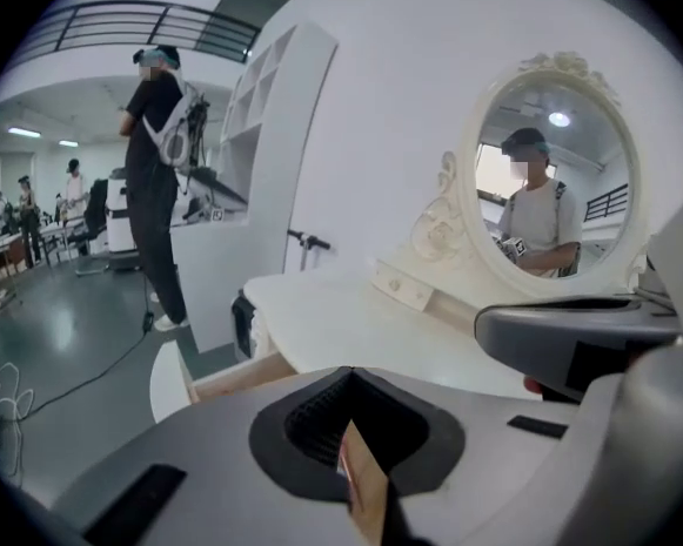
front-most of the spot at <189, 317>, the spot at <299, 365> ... The spot at <299, 365>
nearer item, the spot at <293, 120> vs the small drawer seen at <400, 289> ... The small drawer seen at <400, 289>
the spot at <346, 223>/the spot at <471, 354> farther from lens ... The spot at <346, 223>
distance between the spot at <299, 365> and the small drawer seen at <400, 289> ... 30.8 centimeters
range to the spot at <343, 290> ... 44.4 centimeters
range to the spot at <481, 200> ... 38.9 centimeters
